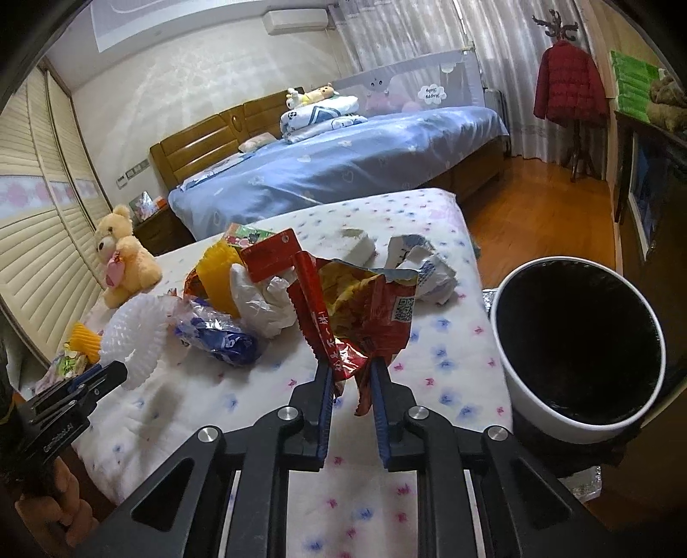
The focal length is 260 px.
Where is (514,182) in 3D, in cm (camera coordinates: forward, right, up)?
(140.2, 111.8, 75.3)

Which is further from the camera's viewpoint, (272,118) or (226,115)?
(272,118)

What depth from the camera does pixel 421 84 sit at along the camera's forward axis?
4.771ft

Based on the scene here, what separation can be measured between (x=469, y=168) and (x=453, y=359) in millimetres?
1315

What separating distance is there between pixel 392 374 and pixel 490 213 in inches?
51.69

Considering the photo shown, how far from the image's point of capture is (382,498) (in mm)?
113

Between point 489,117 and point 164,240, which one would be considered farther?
point 164,240

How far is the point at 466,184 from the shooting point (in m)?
1.162

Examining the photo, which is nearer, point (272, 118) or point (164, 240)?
point (164, 240)

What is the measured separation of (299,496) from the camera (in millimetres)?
123

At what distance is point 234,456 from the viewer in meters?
0.061

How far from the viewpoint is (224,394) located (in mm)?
198

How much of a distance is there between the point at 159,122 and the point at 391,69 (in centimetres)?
204.2

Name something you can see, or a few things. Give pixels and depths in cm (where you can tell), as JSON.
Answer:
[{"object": "crumpled red snack bag", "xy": [365, 308], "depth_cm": 10.9}, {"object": "white plastic bag", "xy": [262, 300], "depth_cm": 21.3}, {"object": "red card", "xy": [271, 253], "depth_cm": 21.1}, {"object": "white bin", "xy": [558, 423]}, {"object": "crumpled white wrapper", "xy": [430, 265], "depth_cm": 19.3}, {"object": "yellow foam net", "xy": [217, 274]}]

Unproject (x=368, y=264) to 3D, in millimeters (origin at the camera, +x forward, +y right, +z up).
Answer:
(273, 22, 31)

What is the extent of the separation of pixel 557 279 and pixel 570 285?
2.0 cm

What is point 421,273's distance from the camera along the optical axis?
19.2 centimetres

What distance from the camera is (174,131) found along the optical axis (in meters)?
1.668
